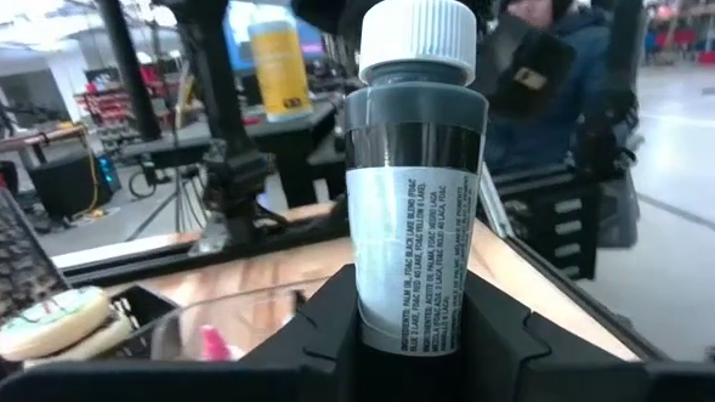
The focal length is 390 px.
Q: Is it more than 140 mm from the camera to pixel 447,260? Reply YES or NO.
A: NO.
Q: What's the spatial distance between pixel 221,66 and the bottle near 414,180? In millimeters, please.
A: 517
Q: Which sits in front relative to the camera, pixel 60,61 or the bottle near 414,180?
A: bottle near 414,180
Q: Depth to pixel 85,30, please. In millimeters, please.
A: 4382
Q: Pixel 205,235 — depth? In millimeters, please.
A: 659
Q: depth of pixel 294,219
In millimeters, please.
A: 678
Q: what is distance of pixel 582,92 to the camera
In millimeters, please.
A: 1113
